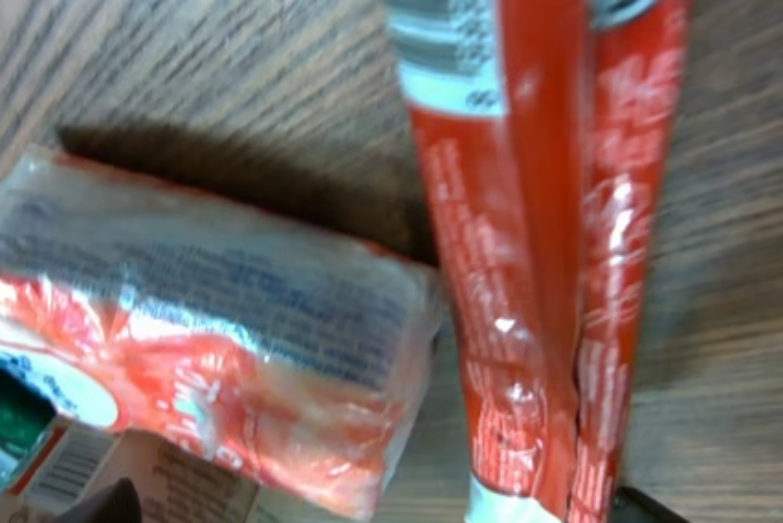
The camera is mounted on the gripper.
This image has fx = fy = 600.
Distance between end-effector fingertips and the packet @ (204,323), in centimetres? 4.1
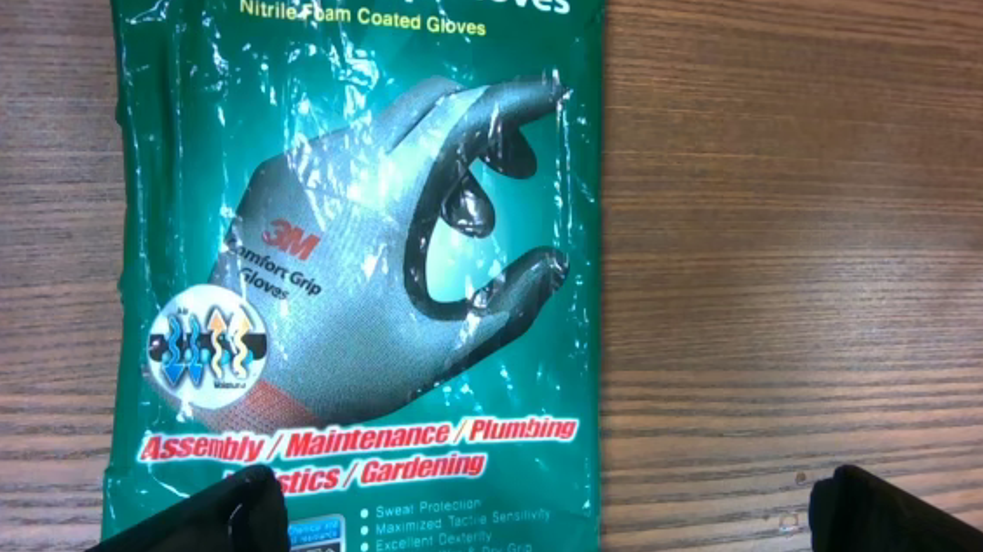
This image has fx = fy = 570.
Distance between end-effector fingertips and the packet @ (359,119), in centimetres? 11.3
